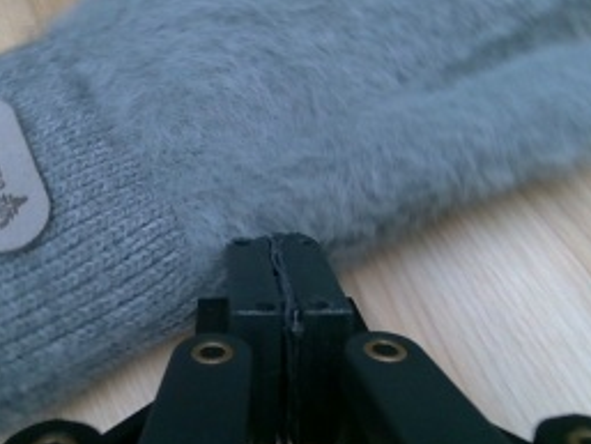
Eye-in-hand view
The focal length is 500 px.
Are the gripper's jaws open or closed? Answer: Closed, or very nearly so
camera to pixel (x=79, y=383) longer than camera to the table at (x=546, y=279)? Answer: No.
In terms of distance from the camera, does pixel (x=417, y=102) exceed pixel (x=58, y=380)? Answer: Yes.
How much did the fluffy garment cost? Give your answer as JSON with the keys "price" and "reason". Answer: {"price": null, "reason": "The photo shows no price, so the cost can't be told from it"}
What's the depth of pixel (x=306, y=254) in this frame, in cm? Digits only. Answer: 9.3
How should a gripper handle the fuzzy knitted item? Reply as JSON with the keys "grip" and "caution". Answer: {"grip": "Pinch a fold of the fabric gently but firmly, then lift slowly", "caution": "Avoid dragging or twisting it, as the knit could snag or stretch"}
